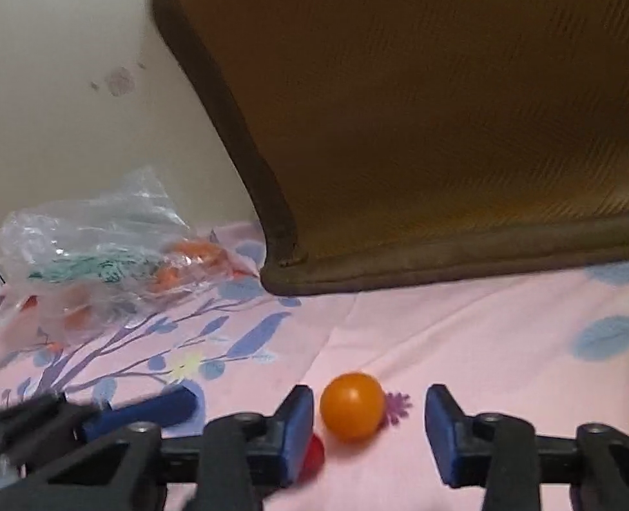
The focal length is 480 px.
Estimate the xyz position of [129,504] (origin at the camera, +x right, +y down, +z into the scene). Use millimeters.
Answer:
(-29, 37, 62)

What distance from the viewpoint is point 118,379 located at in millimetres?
336

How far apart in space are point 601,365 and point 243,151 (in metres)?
0.33

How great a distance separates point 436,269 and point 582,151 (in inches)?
5.16

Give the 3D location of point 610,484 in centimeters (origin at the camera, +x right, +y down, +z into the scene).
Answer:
(4.6, 3.6, 5.9)

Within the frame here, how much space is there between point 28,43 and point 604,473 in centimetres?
62.6

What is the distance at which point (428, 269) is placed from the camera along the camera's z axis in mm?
310

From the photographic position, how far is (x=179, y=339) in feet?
1.18

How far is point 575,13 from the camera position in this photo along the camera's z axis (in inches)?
9.55

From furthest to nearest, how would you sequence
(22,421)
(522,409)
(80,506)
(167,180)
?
(167,180), (522,409), (22,421), (80,506)

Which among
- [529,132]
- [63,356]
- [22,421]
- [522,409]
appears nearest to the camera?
[22,421]

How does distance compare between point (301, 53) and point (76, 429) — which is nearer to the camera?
point (76, 429)

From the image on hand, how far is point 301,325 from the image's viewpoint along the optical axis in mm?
310

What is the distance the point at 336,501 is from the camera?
178mm

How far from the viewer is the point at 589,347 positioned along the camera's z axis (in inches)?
7.68

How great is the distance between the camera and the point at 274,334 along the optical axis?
0.31 m

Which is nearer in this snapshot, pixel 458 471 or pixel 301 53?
pixel 458 471

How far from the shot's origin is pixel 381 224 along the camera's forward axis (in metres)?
0.37

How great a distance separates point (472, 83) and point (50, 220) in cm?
39.3

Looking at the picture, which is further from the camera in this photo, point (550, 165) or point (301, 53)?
point (301, 53)

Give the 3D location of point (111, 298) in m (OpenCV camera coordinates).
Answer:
(-0.193, 0.038, 0.426)

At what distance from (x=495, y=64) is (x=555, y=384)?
0.21 metres

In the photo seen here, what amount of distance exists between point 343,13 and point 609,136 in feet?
0.66
